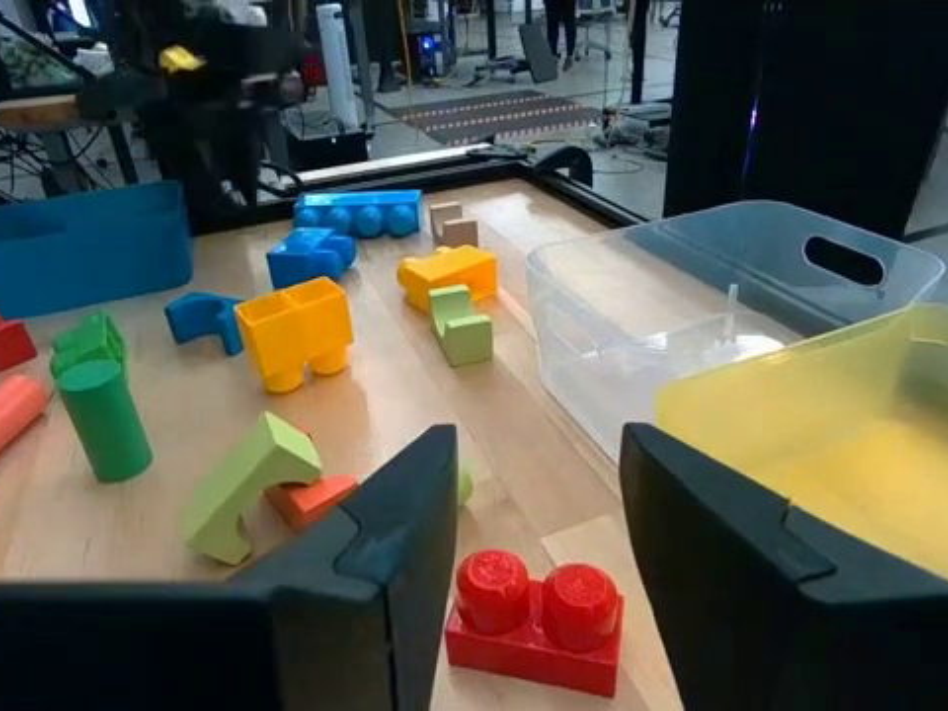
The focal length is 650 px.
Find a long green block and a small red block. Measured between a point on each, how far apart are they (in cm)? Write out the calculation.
Long green block: pixel (273, 457), depth ≈ 27.7 cm
Small red block: pixel (301, 502), depth ≈ 28.6 cm
Difference across the image ≈ 2.4 cm
Depth difference = 28.6 − 27.7 = 0.9 cm
Straight-line distance = √(difference across the image² + depth difference²) = √(2.4² + 0.9²) = 2.6 cm
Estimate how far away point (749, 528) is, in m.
0.070
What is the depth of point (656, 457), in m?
0.092
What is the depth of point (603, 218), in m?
0.663
